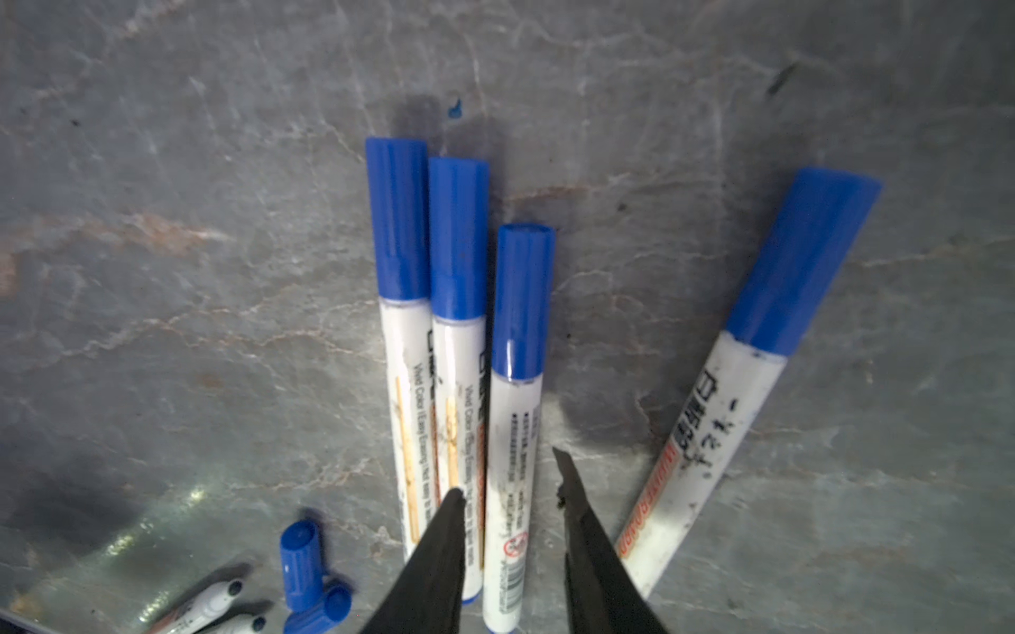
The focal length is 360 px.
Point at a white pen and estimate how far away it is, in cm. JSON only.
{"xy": [523, 241], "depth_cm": 7.5}
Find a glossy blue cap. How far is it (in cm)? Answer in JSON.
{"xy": [301, 538], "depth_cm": 13.8}
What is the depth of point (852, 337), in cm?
8.2
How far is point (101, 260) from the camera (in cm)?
11.7
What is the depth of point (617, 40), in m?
0.071
